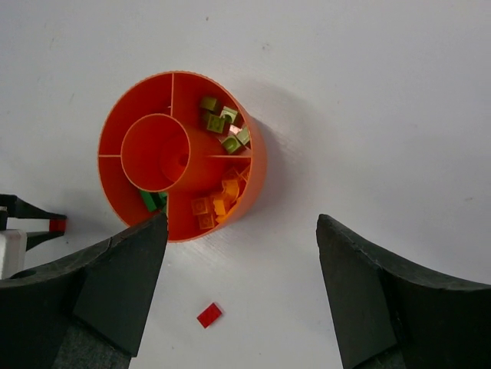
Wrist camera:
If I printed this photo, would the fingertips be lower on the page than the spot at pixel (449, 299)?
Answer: No.
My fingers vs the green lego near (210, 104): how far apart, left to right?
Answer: Left 38 mm.
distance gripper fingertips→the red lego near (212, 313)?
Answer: Roughly 235 mm.
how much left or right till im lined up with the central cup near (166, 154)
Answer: Left 78 mm.
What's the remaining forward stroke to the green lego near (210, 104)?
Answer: Roughly 176 mm.
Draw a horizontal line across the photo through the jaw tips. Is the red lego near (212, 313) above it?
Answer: No.
